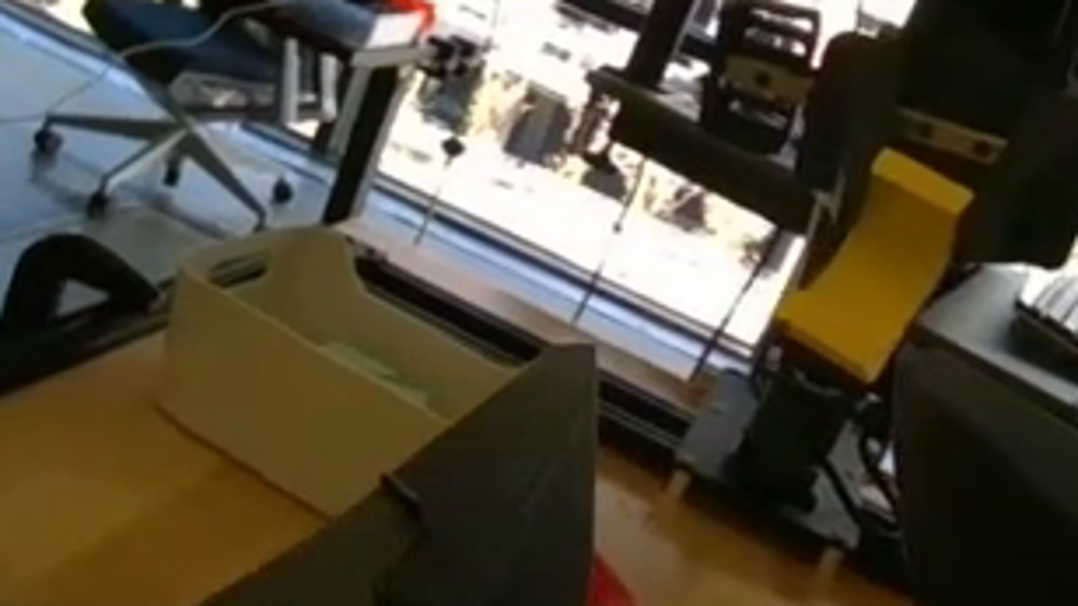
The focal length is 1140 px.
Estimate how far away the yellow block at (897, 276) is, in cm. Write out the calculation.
Actual span ≈ 3.7 cm
Edges: (843, 241), (929, 296)
Apparent span = √((929 − 843)² + (296 − 241)²) = 102 px
Depth = focal length × actual span ÷ apparent span = 1140 × 3.7 ÷ 102 = 41.4 cm
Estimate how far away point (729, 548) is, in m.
0.70
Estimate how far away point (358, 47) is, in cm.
214.4
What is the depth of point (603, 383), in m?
0.80
